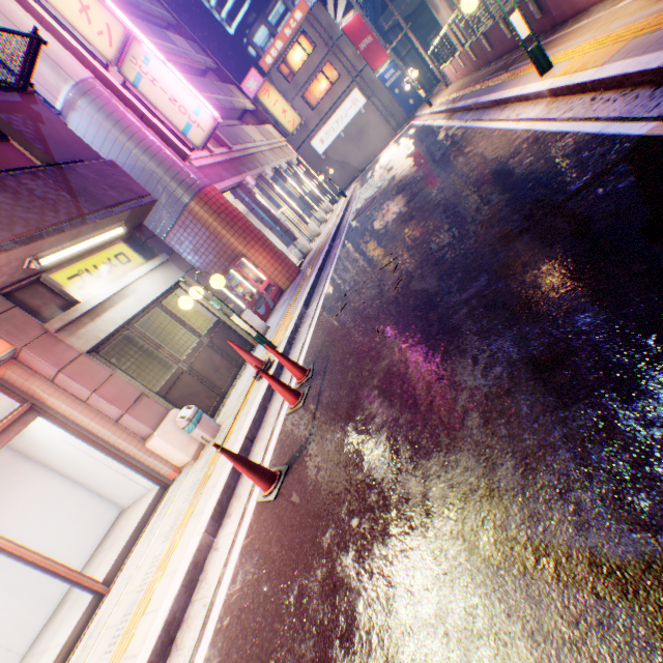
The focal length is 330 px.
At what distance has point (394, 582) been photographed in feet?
6.34

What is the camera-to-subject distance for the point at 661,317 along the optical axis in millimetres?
1825

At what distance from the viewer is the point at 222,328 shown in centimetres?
871

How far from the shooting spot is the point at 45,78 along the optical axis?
1016 centimetres

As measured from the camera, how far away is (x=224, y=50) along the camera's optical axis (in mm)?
52000

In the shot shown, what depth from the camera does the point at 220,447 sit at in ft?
11.6

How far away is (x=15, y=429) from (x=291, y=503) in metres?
4.76

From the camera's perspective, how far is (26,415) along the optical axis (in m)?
5.21

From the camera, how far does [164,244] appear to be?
866 cm

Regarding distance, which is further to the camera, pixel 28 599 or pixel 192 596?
pixel 28 599

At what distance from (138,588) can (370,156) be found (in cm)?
3547

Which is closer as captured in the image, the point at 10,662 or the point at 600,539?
the point at 600,539

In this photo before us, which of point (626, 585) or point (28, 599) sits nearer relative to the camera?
point (626, 585)

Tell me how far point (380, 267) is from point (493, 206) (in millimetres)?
2334

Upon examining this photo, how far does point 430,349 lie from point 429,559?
72.2 inches

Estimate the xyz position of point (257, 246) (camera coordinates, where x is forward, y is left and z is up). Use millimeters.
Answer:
(12492, 2791, 3221)

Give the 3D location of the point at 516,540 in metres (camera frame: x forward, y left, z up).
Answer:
(1.62, -0.90, -1.02)

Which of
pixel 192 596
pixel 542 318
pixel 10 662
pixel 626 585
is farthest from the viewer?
pixel 10 662

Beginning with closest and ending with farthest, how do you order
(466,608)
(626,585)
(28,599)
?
1. (626,585)
2. (466,608)
3. (28,599)

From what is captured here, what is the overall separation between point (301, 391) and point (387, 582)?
3.12 metres

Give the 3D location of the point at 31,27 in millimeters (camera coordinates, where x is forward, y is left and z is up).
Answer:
(9945, 8997, 9122)

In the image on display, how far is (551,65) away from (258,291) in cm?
929

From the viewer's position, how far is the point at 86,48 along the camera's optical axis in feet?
36.9
